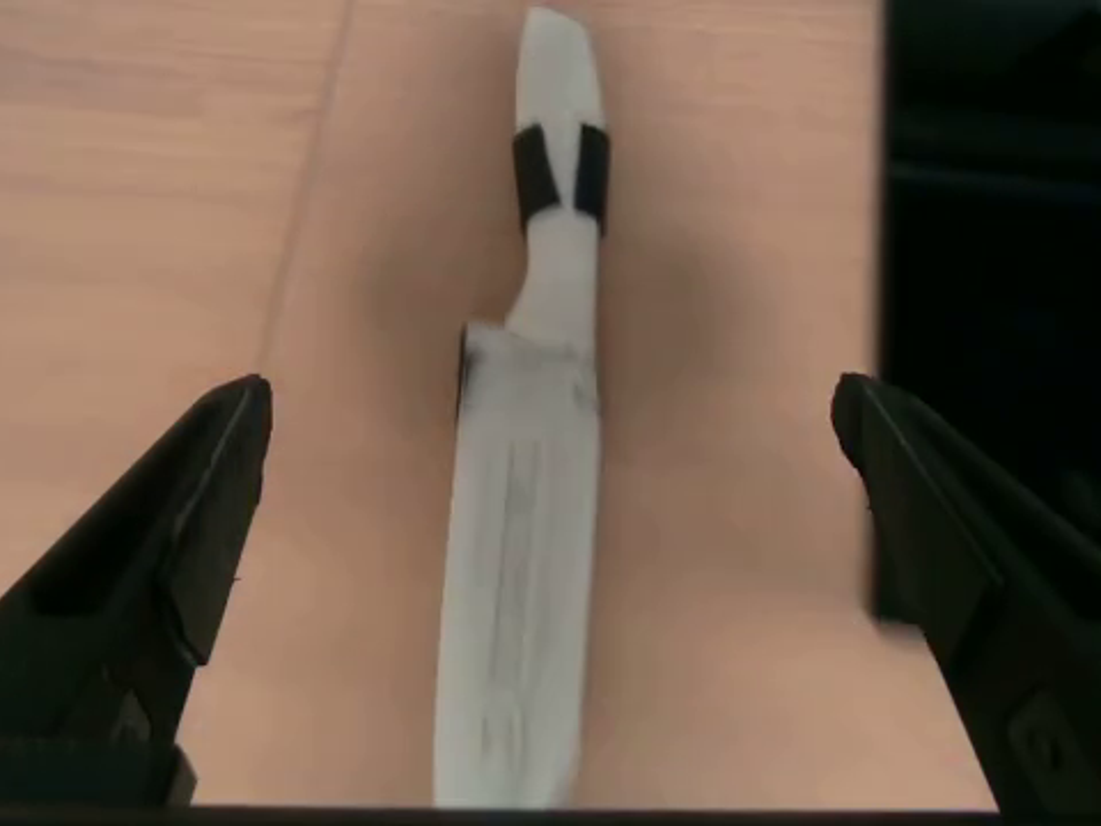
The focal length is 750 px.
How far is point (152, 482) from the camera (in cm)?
9.3
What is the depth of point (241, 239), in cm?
27.5
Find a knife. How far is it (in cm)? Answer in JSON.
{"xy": [528, 505], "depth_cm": 22.8}
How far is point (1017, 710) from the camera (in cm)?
8.2
